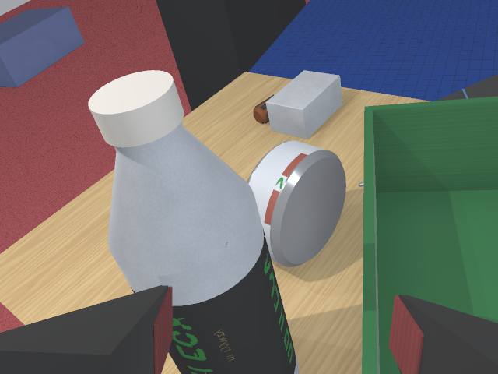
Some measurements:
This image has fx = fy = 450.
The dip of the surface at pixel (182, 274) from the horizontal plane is 88°.
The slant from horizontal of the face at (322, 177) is 90°.
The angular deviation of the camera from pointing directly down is 52°.
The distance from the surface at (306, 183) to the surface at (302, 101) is 174 mm.
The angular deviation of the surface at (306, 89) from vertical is 90°.
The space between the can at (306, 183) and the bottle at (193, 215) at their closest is 33 mm.
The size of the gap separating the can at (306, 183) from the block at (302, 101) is 100 mm.
